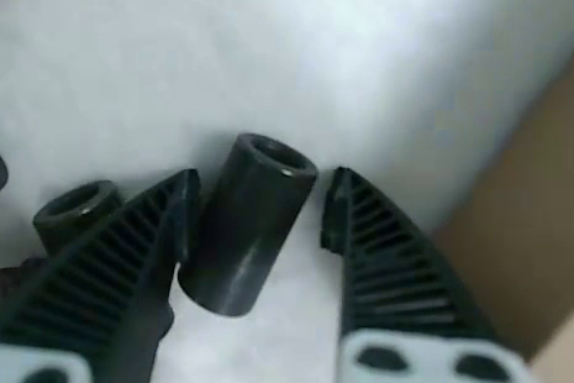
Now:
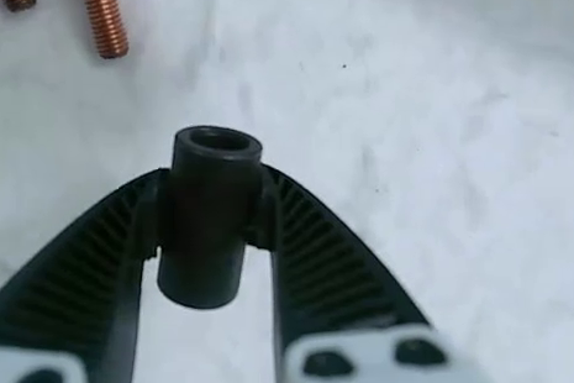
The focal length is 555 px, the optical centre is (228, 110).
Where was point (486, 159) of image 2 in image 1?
out of view
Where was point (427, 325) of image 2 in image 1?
on the gripper
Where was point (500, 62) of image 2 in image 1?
out of view
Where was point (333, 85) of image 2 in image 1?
out of view
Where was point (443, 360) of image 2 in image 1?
on the gripper
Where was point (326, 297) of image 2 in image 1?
on the gripper
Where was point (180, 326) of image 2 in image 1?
out of view
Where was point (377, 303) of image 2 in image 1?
on the gripper
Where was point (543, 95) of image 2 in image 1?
out of view
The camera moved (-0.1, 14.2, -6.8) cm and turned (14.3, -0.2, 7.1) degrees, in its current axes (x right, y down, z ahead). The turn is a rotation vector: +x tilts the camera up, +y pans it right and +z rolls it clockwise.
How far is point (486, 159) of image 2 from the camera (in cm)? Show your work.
In image 1: out of view, so can't triangulate
Depth ≈ 17.7 cm
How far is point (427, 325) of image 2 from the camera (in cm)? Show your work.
In image 1: it moves with the camera, so can't triangulate
Depth ≈ 8.3 cm
